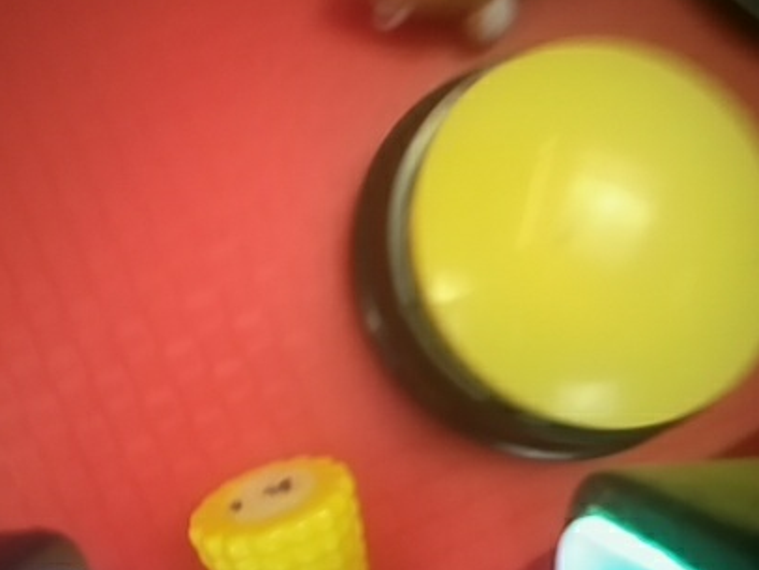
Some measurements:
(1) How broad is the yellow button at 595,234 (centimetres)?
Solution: 7.1 centimetres
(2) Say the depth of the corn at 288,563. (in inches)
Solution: 4.2 inches
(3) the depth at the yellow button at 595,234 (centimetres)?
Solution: 10.5 centimetres
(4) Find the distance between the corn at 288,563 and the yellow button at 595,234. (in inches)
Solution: 3.1 inches
